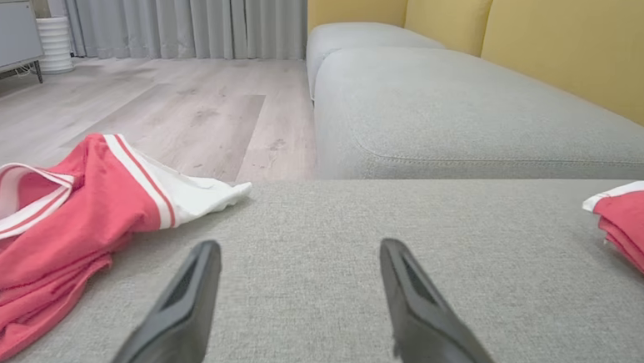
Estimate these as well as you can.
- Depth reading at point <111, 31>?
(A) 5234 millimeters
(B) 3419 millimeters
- (B)
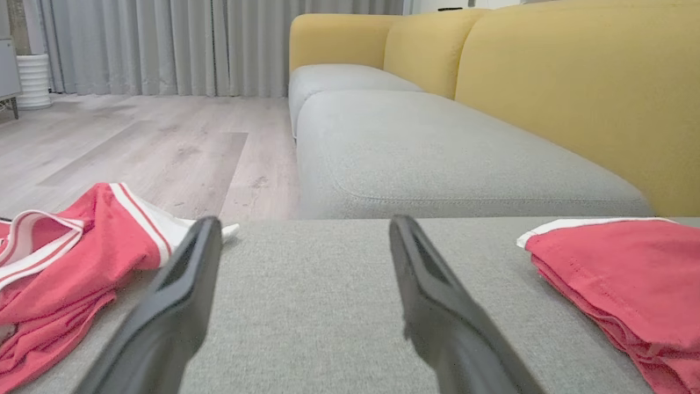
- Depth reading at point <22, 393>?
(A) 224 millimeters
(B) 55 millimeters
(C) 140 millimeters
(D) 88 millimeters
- (A)
